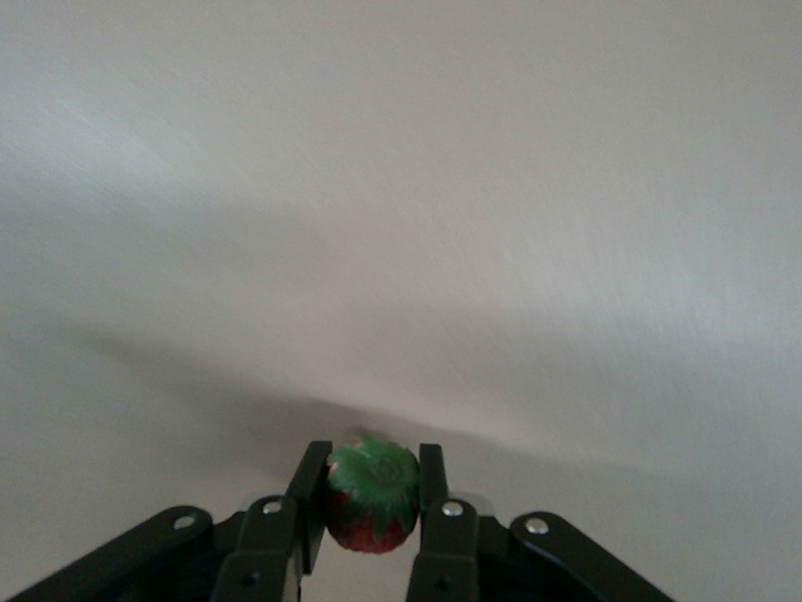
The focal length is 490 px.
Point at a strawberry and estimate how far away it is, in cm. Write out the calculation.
Position in the image: (372, 494)
Edges: (370, 553), (375, 438)
Size in the image = sqrt((375 - 370)^2 + (553 - 438)^2) = 115 px
Real size ≈ 3.2 cm
Distance = focal length * real size / size in the image = 490 * 3.2 / 115 = 13.6 cm
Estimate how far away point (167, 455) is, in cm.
17.9
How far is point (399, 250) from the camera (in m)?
0.176
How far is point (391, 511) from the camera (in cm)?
13.4
